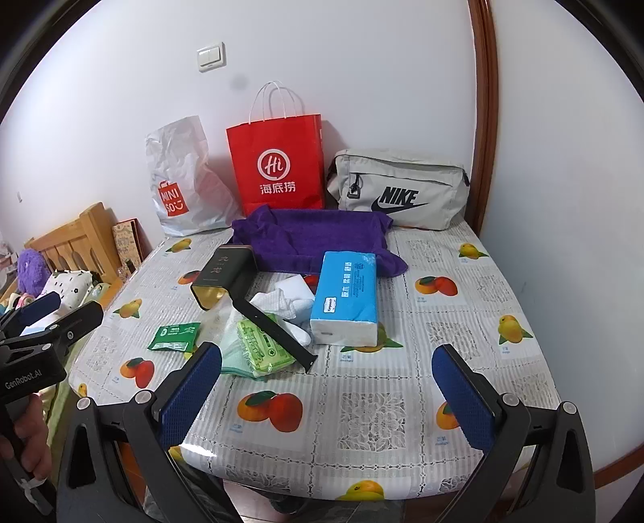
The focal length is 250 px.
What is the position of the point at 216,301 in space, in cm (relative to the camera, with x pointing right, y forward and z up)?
(-18.8, 39.0, -4.6)

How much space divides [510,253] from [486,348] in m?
0.42

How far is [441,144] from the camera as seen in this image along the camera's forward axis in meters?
0.63

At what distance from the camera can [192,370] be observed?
0.262 feet

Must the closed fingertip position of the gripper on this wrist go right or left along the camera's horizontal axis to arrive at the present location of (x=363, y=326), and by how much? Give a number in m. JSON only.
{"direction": "right", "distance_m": 0.046}

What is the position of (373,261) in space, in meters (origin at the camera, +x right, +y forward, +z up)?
(0.075, 0.401, 0.020)

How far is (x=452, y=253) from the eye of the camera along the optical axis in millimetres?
506

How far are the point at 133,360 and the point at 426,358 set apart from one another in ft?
1.57

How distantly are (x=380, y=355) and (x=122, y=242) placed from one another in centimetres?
109.1

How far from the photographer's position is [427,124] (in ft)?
1.95

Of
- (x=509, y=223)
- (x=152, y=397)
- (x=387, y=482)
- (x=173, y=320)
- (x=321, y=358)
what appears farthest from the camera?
(x=509, y=223)

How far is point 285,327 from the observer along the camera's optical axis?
33.2 centimetres

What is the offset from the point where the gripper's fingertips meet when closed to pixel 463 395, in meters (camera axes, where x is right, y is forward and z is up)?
(0.049, -0.055, -0.009)

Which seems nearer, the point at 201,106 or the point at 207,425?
the point at 207,425

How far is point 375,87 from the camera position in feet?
1.76

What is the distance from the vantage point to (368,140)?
0.64 metres

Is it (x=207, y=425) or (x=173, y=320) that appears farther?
(x=173, y=320)

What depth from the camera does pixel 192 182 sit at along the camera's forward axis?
1.699 feet

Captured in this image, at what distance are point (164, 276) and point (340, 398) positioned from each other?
0.48m

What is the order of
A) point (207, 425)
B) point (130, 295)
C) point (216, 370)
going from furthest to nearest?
1. point (130, 295)
2. point (207, 425)
3. point (216, 370)

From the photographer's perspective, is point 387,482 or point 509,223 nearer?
point 387,482

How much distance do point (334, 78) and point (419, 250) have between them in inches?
20.47

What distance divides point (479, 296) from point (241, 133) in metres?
0.65

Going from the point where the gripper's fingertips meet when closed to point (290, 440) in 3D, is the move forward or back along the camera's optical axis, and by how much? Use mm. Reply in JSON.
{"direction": "forward", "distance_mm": 107}

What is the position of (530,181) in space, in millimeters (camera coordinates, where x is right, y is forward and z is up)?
(511, 434, 233)

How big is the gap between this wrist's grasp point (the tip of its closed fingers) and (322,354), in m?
0.22

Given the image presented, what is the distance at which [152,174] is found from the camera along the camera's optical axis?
49.4cm
